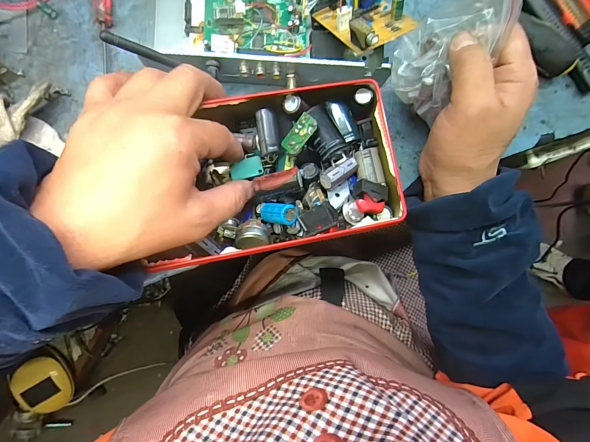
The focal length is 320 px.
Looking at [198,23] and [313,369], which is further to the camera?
[198,23]

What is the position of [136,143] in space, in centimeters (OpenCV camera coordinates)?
(-8.7, -4.3, 17.5)

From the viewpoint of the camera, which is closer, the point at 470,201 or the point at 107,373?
the point at 470,201

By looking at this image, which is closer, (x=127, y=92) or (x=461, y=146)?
(x=127, y=92)

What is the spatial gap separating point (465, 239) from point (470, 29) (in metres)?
0.165

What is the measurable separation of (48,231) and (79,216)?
1.7 centimetres

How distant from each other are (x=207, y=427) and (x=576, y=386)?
318 millimetres

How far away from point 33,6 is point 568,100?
549mm

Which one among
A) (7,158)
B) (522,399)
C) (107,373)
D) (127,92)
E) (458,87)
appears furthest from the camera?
(107,373)

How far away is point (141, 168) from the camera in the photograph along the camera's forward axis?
17.4 centimetres

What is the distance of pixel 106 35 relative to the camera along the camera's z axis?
0.223 metres

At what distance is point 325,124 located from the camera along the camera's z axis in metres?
0.248

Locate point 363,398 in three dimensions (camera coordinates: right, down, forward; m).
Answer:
(0.039, 0.103, 0.184)

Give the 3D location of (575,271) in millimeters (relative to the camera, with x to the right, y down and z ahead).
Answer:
(1005, 180, 1143)

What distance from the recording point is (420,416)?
0.664 ft

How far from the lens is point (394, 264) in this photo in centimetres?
56.9

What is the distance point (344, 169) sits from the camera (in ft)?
0.844

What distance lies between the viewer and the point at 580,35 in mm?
337

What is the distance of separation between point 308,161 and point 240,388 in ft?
0.579

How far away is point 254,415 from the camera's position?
19.6cm

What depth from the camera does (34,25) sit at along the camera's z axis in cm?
29.5

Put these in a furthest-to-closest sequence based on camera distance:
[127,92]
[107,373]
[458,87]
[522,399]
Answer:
[107,373] > [522,399] > [458,87] > [127,92]

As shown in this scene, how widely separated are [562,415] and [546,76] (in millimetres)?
327
